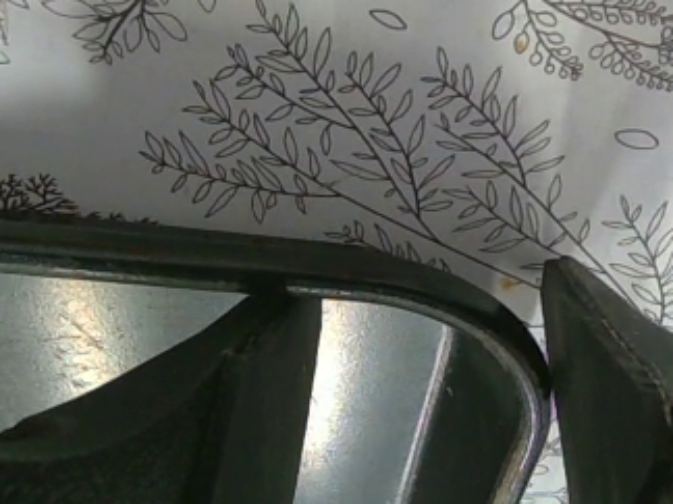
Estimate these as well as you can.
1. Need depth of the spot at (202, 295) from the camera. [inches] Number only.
6.2
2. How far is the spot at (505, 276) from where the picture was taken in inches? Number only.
6.0
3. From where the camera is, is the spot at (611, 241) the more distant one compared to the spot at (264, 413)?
Yes.
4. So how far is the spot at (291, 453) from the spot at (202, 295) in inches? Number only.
1.7
